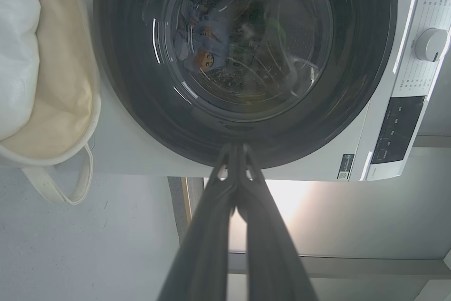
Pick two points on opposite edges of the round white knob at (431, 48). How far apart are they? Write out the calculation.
Real span ≈ 6.2 cm
Opposite edges: (430, 61), (435, 28)
Span in pixels = √((435 - 430)² + (61 - 28)²) = 33 px
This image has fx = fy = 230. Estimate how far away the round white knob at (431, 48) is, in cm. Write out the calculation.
Distance from the camera = focal length · real span / span in pixels = 230 · 6.2 / 33 = 43.2 cm
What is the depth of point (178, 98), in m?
0.469
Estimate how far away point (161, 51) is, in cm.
44.0
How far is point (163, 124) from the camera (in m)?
0.473
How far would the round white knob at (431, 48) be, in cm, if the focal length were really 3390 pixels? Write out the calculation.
Distance from the camera = focal length · real span / span in pixels = 3390 · 6.2 / 33 = 636.9 cm
